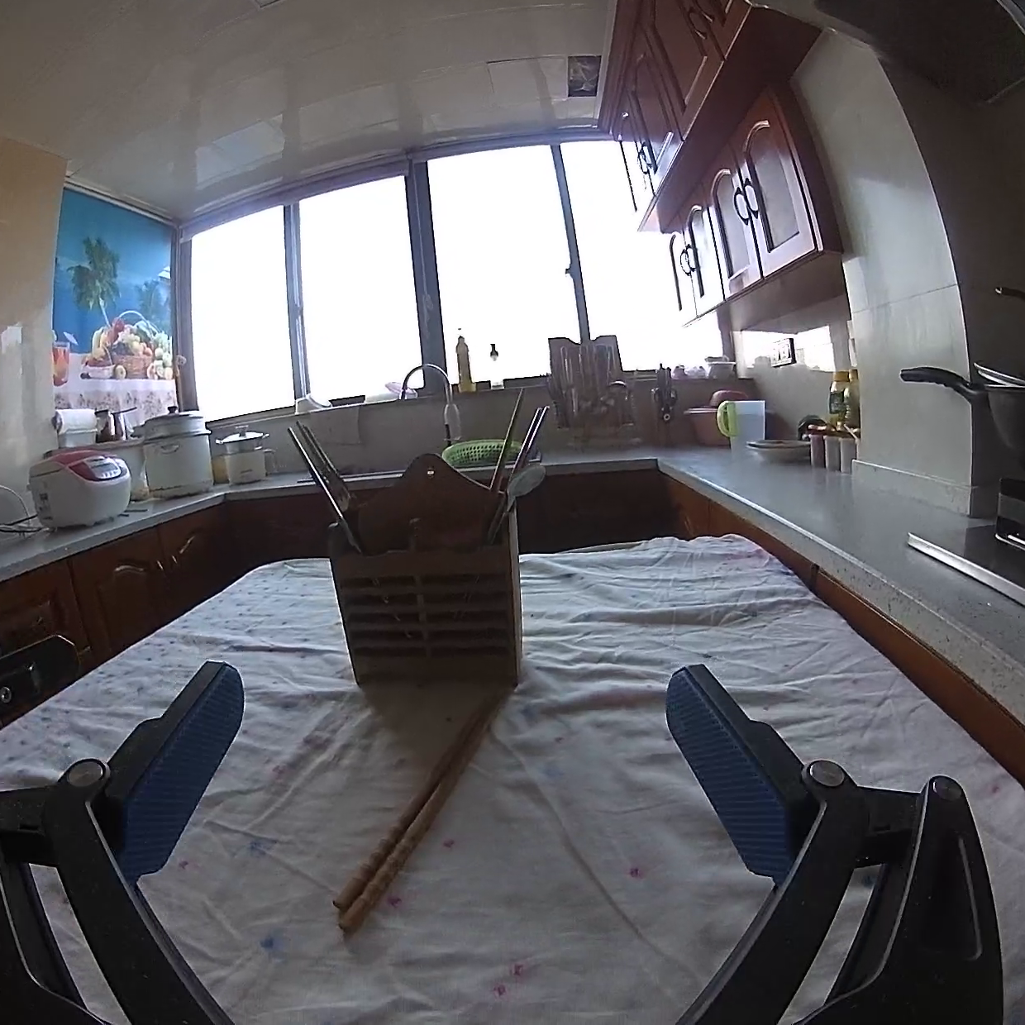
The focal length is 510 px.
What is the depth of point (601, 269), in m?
1.95
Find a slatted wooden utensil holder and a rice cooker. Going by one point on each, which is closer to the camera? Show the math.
Slatted wooden utensil holder: pixel (424, 616), depth ≈ 39.5 cm
Rice cooker: pixel (75, 489), depth ≈ 111.0 cm
Compare the depths: 39.5 < 111.0
Answer: slatted wooden utensil holder
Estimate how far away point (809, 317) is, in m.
1.19
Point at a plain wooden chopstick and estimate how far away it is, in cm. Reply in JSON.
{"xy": [369, 896], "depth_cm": 18.9}
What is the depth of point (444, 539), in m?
0.40
